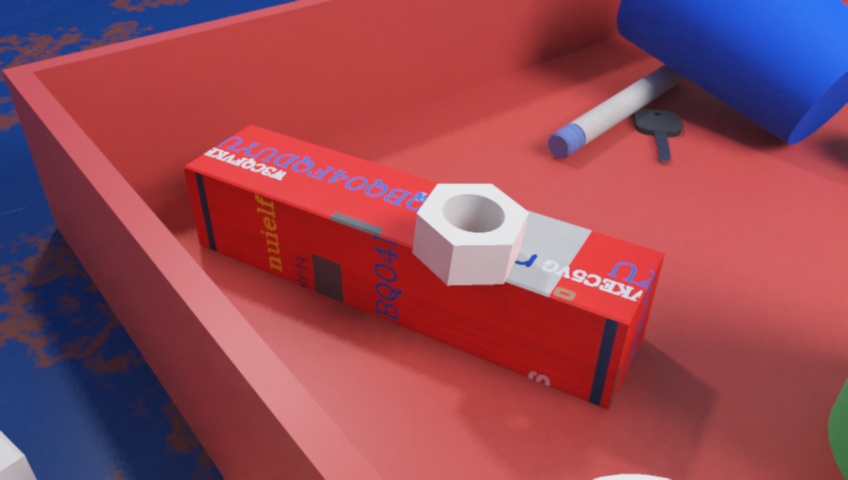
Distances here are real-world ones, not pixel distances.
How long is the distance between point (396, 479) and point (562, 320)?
0.07 meters

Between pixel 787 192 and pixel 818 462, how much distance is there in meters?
0.16

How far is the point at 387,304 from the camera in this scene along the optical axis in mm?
281

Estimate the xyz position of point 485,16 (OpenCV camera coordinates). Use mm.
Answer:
(35, -128, 431)

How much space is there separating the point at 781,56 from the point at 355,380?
259 mm

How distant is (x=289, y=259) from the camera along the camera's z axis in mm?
297

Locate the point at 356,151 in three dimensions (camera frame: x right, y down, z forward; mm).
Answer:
(-35, -46, 390)

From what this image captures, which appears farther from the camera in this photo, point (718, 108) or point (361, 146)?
point (718, 108)

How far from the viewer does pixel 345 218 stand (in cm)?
27.1

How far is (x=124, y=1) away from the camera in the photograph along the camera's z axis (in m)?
0.57

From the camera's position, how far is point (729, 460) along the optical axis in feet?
0.78

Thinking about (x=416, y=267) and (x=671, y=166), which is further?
(x=671, y=166)

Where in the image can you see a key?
[659, 129]

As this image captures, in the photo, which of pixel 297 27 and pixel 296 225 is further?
pixel 297 27

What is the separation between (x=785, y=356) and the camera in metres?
0.27

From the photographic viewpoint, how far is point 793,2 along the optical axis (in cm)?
36.2

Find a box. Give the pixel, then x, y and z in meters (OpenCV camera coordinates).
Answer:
(371, 266), at (-0.019, 0.010, 0.274)

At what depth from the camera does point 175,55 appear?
0.33 meters

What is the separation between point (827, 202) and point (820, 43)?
0.247ft
